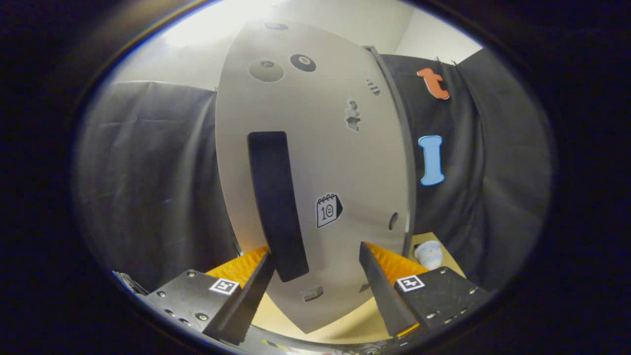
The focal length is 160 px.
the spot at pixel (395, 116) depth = 30.7 centimeters
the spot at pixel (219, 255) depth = 86.1 centimeters
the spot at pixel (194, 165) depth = 77.1 centimeters
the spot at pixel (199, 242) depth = 74.7 centimeters
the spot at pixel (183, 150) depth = 68.7 centimeters
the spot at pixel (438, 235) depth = 81.5 centimeters
